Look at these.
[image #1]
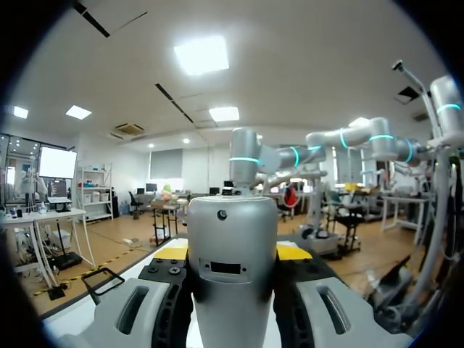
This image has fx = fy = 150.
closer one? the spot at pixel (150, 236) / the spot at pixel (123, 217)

spot at pixel (150, 236)

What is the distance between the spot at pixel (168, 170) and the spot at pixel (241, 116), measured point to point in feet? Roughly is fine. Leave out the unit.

11

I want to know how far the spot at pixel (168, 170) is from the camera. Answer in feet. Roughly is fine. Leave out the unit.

17

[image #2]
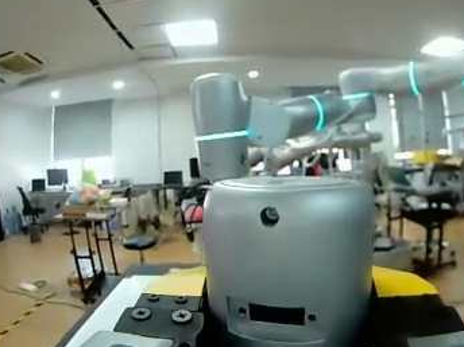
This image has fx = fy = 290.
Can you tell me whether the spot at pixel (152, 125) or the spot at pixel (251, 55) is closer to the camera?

spot at pixel (251, 55)

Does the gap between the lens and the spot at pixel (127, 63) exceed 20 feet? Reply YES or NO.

NO.

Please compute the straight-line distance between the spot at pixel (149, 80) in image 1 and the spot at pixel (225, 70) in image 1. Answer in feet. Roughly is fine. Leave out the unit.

4

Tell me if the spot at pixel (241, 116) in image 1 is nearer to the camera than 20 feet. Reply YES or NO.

YES.

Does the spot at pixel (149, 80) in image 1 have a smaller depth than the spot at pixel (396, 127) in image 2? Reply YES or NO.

YES.

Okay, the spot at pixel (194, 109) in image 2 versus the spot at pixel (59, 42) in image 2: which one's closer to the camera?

spot at pixel (194, 109) in image 2

